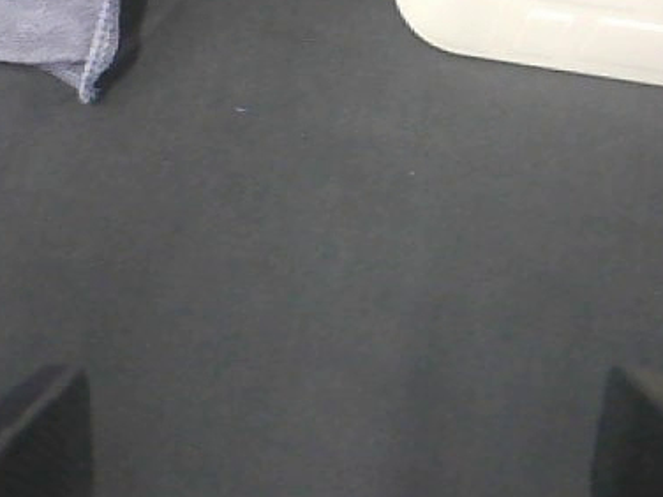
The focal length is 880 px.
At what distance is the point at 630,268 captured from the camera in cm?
34.1

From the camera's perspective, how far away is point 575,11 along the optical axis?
307mm

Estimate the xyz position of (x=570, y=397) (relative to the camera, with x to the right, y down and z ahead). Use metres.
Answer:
(0.088, 0.055, 0.329)

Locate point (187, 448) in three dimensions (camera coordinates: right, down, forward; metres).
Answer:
(-0.052, 0.072, 0.325)

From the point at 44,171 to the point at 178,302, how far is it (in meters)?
0.076

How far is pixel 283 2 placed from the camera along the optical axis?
368 millimetres

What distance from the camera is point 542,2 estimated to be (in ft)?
0.997

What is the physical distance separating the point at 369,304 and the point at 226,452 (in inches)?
2.95

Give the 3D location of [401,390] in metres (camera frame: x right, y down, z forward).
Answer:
(0.026, 0.052, 0.330)

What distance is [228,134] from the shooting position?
1.161 ft

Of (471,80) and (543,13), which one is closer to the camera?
(543,13)

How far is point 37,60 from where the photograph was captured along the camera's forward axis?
35.7 cm

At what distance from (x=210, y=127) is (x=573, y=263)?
0.503 feet

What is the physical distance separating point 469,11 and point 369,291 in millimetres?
112

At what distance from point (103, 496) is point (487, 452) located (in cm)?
13.8

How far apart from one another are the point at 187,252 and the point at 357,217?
0.067 meters

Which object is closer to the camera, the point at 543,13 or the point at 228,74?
the point at 543,13

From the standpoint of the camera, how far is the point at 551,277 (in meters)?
0.340

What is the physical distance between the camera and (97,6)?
0.361 metres

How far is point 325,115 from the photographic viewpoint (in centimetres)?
35.6
